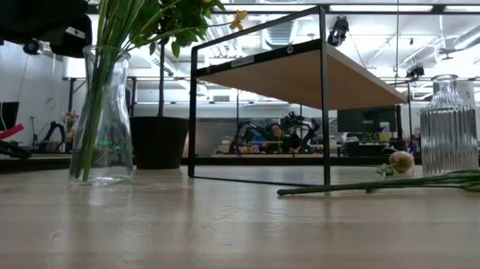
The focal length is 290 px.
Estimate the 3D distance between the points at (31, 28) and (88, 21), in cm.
11.3
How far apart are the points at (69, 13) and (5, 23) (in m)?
0.058
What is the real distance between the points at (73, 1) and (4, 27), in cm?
7.1
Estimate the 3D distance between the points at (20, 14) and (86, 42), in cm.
10.7
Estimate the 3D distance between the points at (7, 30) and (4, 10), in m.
0.042
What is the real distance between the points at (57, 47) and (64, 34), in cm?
2.2
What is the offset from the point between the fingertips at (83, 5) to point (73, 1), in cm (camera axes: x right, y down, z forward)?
-0.8, -0.3, -0.5
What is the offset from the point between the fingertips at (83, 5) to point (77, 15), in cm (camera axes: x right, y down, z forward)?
-1.0, 0.9, 0.4
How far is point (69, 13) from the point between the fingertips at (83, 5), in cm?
1.7
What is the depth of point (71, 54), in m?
0.403
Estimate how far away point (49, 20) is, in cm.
31.6
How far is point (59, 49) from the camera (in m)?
0.387
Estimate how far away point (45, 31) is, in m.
0.335
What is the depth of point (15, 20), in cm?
30.7
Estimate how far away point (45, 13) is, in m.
0.313
